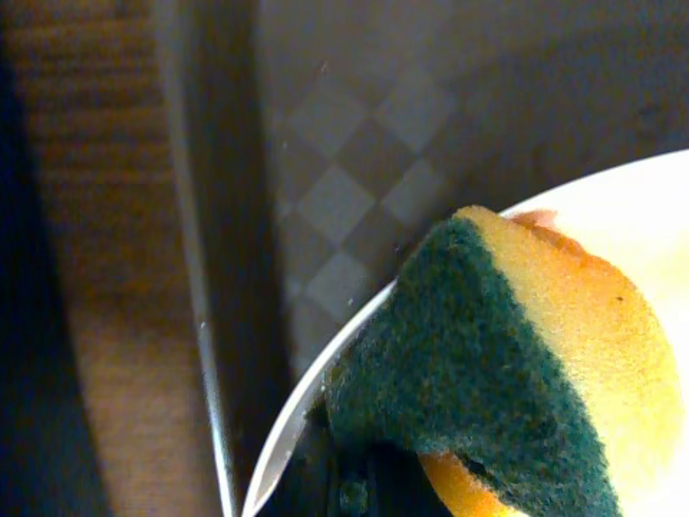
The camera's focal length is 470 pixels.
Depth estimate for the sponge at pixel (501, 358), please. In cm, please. Close to 7.2 centimeters.
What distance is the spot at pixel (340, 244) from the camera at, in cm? It's roughly 10.1 centimeters from the lens.
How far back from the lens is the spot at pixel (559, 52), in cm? 8.7 centimeters.
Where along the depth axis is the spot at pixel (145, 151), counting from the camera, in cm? Depth: 10.4 centimeters.
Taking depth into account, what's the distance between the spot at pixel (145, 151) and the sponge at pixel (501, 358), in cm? Looks like 8.5 centimeters.
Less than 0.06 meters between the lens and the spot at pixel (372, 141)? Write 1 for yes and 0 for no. 0
